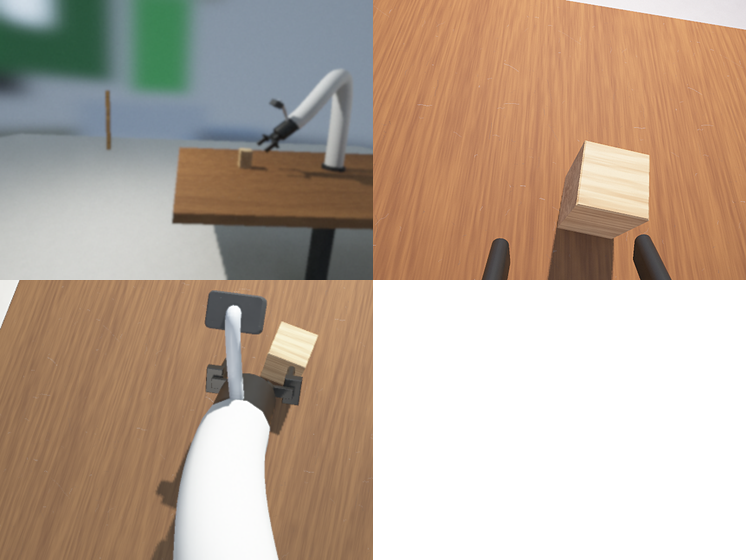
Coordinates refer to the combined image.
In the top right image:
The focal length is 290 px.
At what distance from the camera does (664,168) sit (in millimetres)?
310

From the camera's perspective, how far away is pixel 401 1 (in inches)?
14.01

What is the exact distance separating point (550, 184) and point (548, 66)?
0.15 meters

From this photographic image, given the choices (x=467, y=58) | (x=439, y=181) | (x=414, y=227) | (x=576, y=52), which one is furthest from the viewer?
(x=576, y=52)

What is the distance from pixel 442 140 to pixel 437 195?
55 millimetres

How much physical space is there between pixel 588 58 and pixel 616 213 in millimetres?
228

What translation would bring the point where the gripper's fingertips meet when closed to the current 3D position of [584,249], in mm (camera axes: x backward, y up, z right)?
(-96, -35, 16)

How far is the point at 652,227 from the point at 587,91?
164mm

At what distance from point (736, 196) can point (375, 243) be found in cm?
34.6

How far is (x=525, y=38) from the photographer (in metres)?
0.36

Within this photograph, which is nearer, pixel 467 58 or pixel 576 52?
pixel 467 58

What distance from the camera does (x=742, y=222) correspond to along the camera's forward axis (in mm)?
296

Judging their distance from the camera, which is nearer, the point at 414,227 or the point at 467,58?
the point at 414,227

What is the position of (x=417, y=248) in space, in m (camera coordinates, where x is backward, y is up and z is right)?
(-0.236, -0.089, -0.116)

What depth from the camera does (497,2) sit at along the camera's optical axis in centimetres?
38.4

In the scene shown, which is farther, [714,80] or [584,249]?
[714,80]

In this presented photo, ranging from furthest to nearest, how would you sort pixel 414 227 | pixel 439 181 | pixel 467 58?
pixel 467 58 → pixel 439 181 → pixel 414 227

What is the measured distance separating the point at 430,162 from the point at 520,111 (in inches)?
4.03

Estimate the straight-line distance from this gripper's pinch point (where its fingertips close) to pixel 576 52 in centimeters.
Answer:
26.8

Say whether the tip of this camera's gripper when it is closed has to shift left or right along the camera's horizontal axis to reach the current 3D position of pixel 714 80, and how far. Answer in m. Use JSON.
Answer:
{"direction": "right", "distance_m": 0.199}

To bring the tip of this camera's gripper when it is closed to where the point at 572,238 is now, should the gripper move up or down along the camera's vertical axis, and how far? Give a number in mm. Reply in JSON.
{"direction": "down", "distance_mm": 26}

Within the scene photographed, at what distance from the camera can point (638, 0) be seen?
1.43m

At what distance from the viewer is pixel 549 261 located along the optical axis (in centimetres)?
24.8

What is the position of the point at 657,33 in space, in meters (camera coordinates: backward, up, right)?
(-0.409, 0.150, 0.139)

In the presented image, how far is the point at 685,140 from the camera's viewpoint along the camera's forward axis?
0.33 meters

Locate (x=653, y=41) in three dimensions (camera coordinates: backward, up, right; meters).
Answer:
(-0.400, 0.137, 0.129)

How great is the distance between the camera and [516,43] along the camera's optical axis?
356 millimetres
